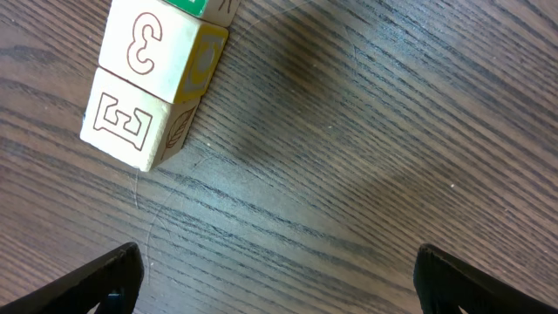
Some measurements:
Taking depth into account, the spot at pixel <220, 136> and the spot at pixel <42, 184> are 11 centimeters apart.
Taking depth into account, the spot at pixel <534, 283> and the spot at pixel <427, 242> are 5 centimeters apart.
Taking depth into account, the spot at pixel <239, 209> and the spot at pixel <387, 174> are 7 centimeters apart.
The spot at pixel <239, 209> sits 14 centimeters from the camera.
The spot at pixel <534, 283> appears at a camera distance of 13 centimeters.
